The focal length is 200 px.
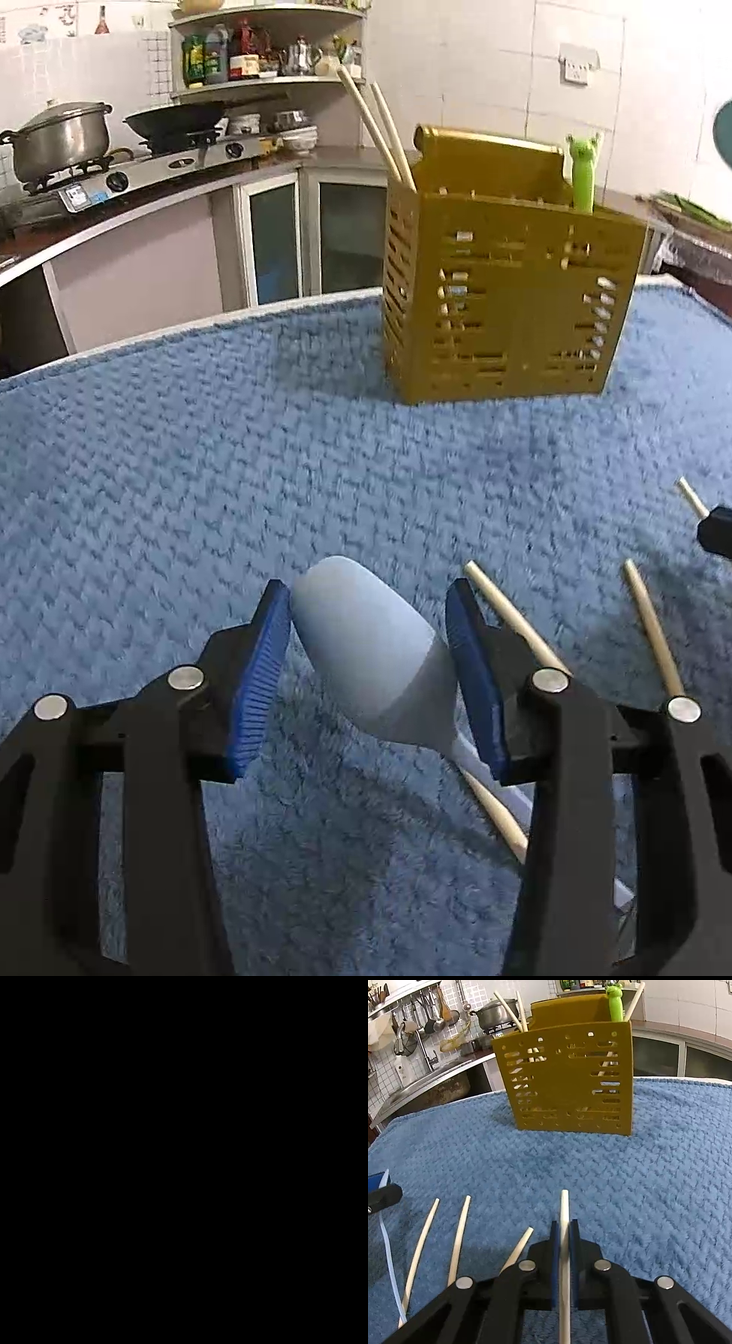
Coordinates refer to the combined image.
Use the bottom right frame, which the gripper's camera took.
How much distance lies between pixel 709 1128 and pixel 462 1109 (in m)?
0.444

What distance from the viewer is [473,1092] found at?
1.039m

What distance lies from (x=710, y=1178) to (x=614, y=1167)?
102mm

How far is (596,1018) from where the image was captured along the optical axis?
20.6 centimetres

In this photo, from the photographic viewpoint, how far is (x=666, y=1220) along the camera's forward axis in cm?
14.0

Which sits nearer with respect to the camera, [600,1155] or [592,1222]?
[592,1222]

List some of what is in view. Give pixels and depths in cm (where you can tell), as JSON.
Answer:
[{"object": "yellow utensil holder", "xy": [569, 1081], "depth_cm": 20.7}, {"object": "chopstick", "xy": [564, 1253]}]

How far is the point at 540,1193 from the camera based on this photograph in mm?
189

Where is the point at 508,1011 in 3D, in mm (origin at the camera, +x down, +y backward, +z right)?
(-215, -229, -62)

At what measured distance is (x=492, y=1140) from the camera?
27.8cm

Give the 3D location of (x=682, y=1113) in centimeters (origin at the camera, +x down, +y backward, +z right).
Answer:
(-7.3, -24.1, 18.7)

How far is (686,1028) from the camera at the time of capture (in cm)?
101.6

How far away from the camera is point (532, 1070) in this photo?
0.212 metres

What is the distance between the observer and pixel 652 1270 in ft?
0.376

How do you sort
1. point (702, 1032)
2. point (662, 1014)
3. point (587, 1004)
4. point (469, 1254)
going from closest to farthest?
point (469, 1254), point (587, 1004), point (702, 1032), point (662, 1014)

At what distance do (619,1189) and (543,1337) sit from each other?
13.7cm

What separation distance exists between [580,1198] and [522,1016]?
25.5 centimetres

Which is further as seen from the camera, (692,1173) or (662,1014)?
(662,1014)
